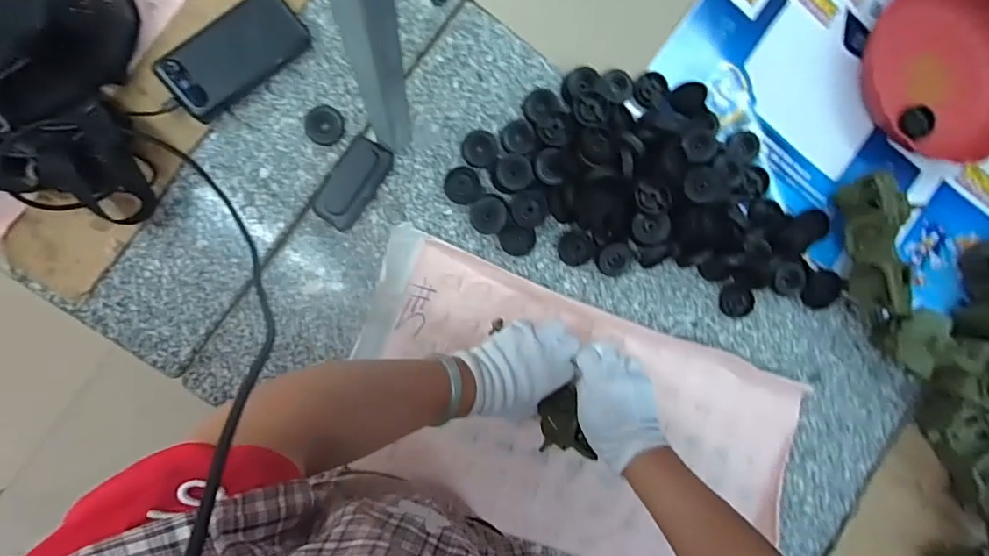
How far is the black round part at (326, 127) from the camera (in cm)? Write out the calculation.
Edges: (303, 124), (345, 124)
True span ≈ 4.7 cm
Span in pixels = 345 - 303 = 42 px
Focal length ≈ 510 px
Depth = focal length × true span / span in pixels = 510 × 4.7 / 42 = 57.1 cm
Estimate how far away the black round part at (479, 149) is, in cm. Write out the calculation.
Edges: (479, 129), (479, 168)
True span ≈ 4.6 cm
Span in pixels = 168 - 129 = 39 px
Depth = focal length × true span / span in pixels = 510 × 4.6 / 39 = 60.2 cm
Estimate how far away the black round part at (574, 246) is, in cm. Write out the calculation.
Edges: (557, 248), (596, 248)
True span ≈ 4.8 cm
Span in pixels = 596 - 557 = 39 px
Depth = focal length × true span / span in pixels = 510 × 4.8 / 39 = 62.8 cm
